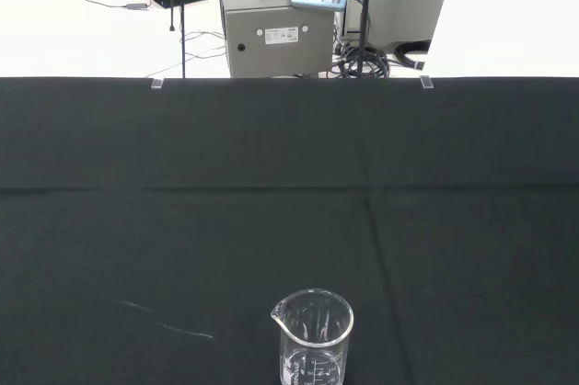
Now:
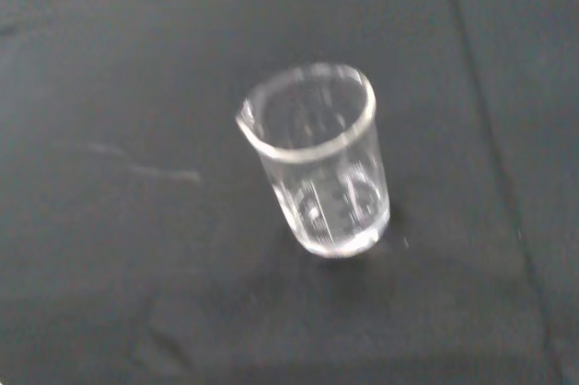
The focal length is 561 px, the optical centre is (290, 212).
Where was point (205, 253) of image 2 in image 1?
out of view
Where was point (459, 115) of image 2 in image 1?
[382, 320]
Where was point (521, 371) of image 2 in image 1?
out of view
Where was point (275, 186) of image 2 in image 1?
[283, 357]
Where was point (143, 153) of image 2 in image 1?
[167, 314]
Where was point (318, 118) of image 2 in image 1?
[312, 317]
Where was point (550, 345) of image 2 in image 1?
out of view
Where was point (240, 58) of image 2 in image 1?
[236, 253]
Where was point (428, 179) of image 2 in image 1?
[364, 360]
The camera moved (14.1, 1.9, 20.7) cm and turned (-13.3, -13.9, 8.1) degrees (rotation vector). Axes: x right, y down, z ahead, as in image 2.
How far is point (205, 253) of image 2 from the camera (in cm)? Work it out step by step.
Match in image 1: out of view, so can't triangulate
Depth by eye ≈ 36.6 cm
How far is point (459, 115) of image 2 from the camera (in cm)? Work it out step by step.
Match in image 1: (382, 320)
Lens distortion: small
With the camera's turn undone = (382, 320) rotated by (13.3, 13.9, -8.1) degrees = (534, 166)
Disparity in x = 534 - 459 = 75 px
Pixels from centre = 534 - 290 = 244 px
Depth = (focal length · move right - pixels from centre · move ahead) / disparity = (561 · 14.1 - 244 · 20.7) / 75 = (7910.1 - 5050.8) / 75 = 2859.3 / 75 = 38.1 cm
